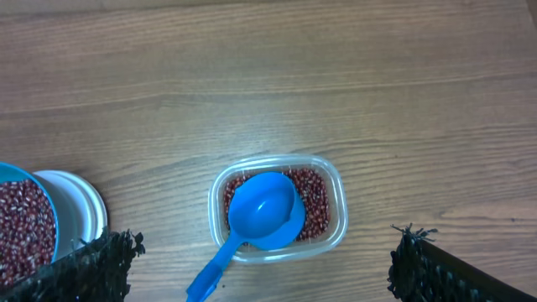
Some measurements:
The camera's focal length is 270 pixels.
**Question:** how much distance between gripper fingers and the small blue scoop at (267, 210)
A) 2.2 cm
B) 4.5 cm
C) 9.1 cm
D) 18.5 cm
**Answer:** D

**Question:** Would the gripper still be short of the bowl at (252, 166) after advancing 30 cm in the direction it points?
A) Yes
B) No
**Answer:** B

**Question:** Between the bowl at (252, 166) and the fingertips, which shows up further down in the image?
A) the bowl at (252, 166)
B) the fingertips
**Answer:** B

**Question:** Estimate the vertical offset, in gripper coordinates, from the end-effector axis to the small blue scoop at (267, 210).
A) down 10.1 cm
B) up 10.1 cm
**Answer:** A

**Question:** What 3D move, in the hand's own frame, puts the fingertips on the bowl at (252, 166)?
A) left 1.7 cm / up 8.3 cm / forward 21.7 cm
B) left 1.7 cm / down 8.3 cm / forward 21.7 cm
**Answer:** B

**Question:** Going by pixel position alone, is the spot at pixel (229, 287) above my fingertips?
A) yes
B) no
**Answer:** B

